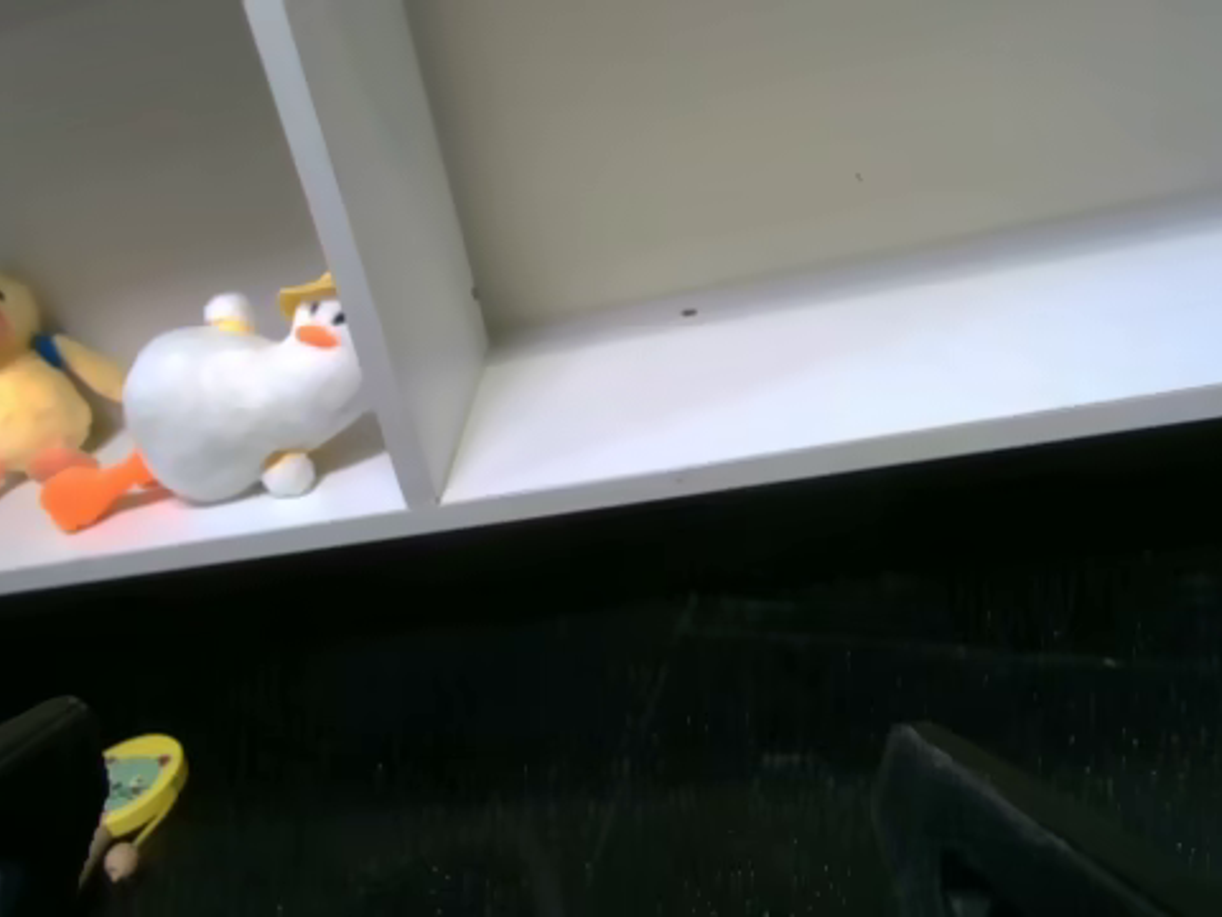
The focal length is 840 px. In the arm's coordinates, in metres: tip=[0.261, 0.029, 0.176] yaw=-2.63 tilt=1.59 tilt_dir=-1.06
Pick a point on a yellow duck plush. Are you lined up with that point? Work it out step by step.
Yellow duck plush: pixel (8, 396)
Where the gripper would land if it went straight down: below the picture
Offset right in the picture ≈ -0.281 m
Offset up in the picture ≈ 0.327 m
Picture right, in the arm's axes = (cos(yaw), sin(yaw)) = (cos(-2.63), sin(-2.63)) = (-0.872, -0.490)
Picture up, in the arm's axes = (-sin(yaw), cos(yaw)) = (0.490, -0.872)
Move = offset right · picture right + offset up · picture up = -0.281 · (-0.872, -0.490) + 0.327 · (0.490, -0.872) = (0.405, -0.147) m
New position = tip + move = (0.261, 0.029) + (0.405, -0.147) = (0.666, -0.118) m
Distance to move = √(0.405² + (-0.147)²) = 0.431 m
Lined up (within 0.02 m)? 0.431 ≥ 0.02, so no
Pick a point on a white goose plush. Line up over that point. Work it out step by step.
White goose plush: pixel (240, 398)
Where the gripper would land if it went straight down: below the picture
Offset right in the picture ≈ -0.122 m
Offset up in the picture ≈ 0.239 m
Picture right, in the arm's axes = (cos(yaw), sin(yaw)) = (cos(-2.63), sin(-2.63)) = (-0.872, -0.490)
Picture up, in the arm's axes = (-sin(yaw), cos(yaw)) = (0.490, -0.872)
Move = offset right · picture right + offset up · picture up = -0.122 · (-0.872, -0.490) + 0.239 · (0.490, -0.872) = (0.223, -0.149) m
New position = tip + move = (0.261, 0.029) + (0.223, -0.149) = (0.484, -0.120) m
Distance to move = √(0.223² + (-0.149)²) = 0.268 m
Already lined up (within 0.02 m)? 0.268 ≥ 0.02, so no
